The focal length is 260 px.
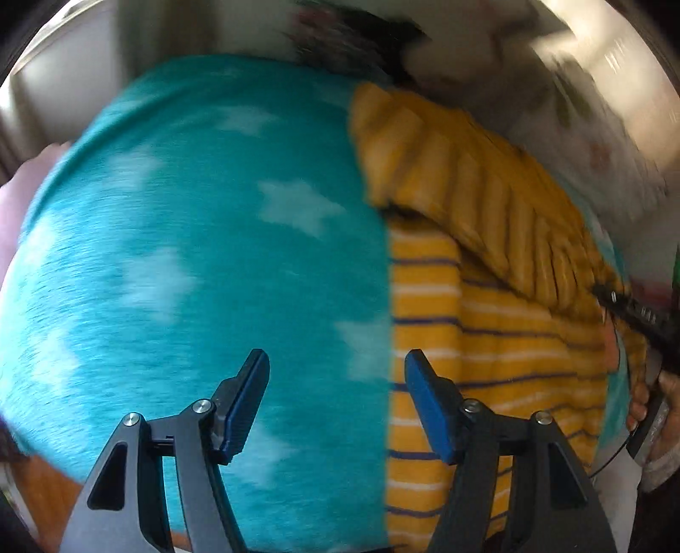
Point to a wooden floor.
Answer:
(38, 494)

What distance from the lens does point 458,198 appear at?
0.653 feet

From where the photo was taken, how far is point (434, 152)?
217 mm

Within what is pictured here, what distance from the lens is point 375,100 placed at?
0.701 feet

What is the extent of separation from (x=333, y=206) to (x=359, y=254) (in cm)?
4.2

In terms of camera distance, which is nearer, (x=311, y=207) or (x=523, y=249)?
(x=311, y=207)

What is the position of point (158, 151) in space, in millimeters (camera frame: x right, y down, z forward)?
(-157, -117, 168)

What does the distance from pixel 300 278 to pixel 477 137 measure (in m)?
0.312

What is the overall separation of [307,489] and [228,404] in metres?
0.101

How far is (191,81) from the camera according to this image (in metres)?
0.191

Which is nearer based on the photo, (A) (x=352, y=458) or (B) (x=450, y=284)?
(A) (x=352, y=458)

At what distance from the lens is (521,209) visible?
23.9 centimetres

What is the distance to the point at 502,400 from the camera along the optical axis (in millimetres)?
163

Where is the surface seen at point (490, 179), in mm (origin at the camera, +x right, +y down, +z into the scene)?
(168, -115, 235)

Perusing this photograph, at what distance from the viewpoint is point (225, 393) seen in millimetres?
78

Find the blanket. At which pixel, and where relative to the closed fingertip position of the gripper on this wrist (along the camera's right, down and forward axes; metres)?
(191, 255), offset (-0.096, -0.054, 0.022)

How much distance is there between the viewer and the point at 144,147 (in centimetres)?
16.4

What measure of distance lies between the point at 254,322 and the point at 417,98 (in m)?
0.325

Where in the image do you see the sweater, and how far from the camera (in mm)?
[489, 298], 194 mm

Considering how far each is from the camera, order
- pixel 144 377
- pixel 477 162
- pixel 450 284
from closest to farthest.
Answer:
1. pixel 144 377
2. pixel 450 284
3. pixel 477 162
